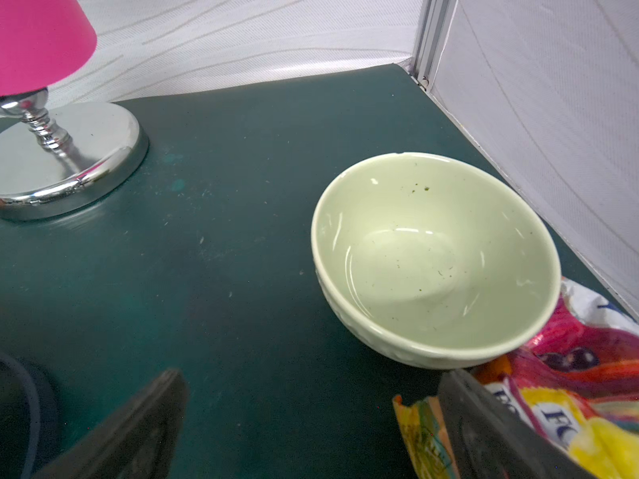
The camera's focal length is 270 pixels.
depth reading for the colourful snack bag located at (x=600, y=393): 10 centimeters
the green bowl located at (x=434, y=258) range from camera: 19 centimeters
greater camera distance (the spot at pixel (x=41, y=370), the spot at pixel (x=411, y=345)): the spot at pixel (x=41, y=370)
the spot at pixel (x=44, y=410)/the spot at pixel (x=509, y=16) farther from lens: the spot at pixel (x=509, y=16)
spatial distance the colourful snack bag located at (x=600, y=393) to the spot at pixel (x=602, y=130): 23 centimeters
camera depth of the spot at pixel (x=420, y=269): 19 centimeters
